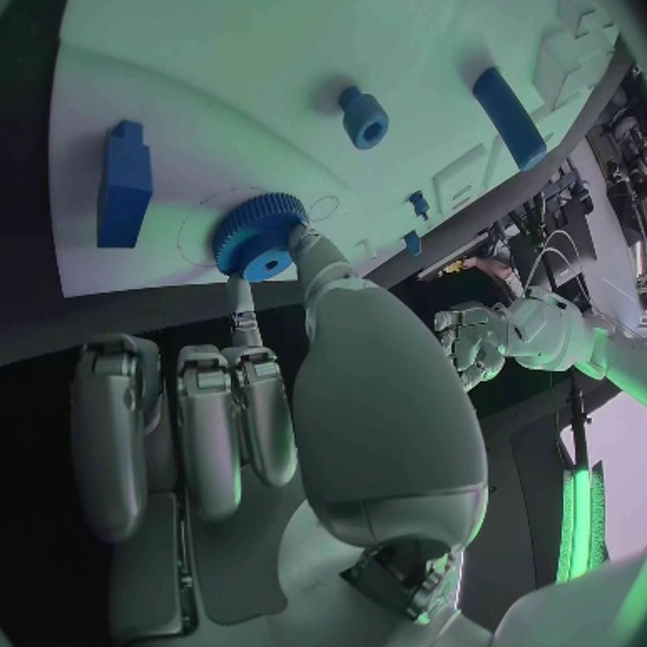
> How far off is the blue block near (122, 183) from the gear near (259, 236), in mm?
~81 mm.
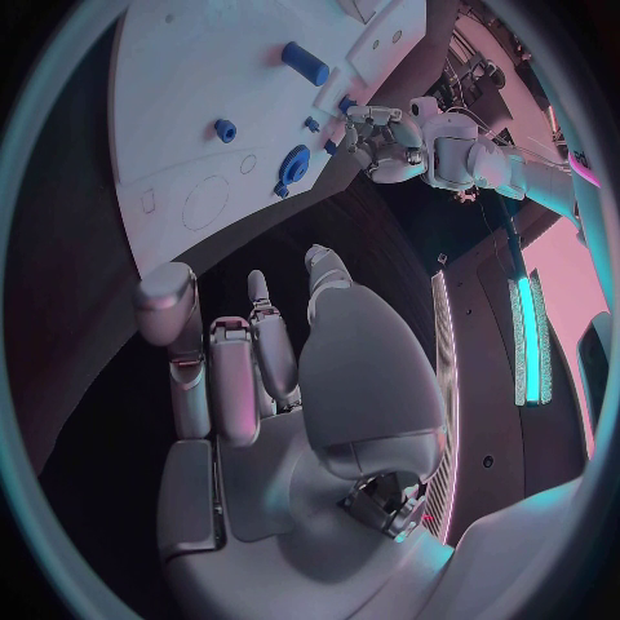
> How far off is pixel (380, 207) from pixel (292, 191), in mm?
~2017 mm.
